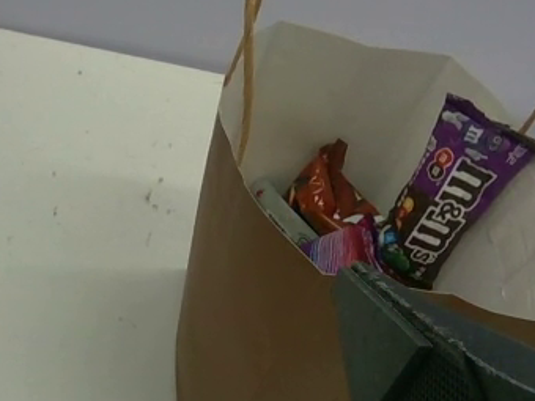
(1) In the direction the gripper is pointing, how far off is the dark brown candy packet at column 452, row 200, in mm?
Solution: Still 150 mm.
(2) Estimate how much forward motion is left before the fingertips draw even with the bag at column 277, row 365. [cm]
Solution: Still 5.1 cm.
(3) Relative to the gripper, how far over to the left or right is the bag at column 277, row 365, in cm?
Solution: That's 5.1 cm right.
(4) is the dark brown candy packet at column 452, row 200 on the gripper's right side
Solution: Yes.
